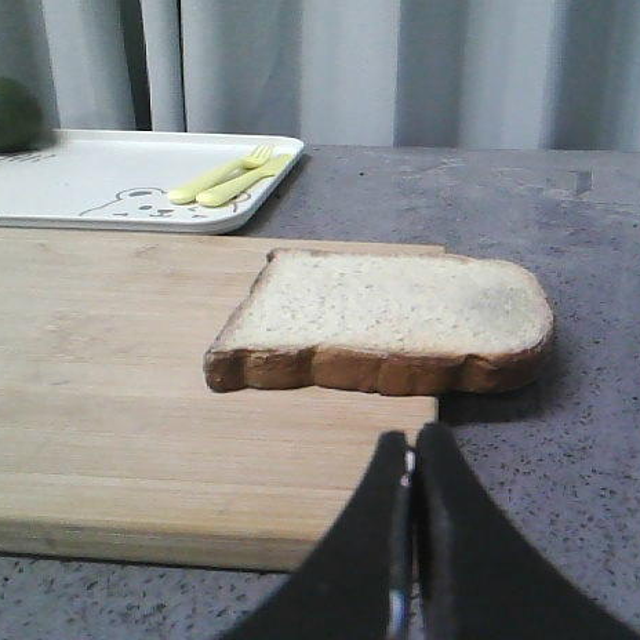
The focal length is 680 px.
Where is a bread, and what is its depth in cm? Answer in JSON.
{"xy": [386, 317], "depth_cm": 29.1}
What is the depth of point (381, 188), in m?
0.58
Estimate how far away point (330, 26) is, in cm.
72.0
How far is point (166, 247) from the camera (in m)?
0.40
